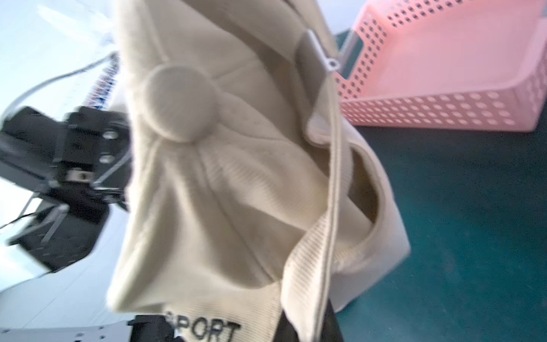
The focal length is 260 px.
Comparing the spot at (32, 127) with the spot at (453, 33), the nearer to the camera is the spot at (32, 127).
From the lens, the spot at (535, 0) is about 28.0 cm away.
With the spot at (199, 15) set to zero depth, the spot at (401, 27) sits at 34.3 cm.
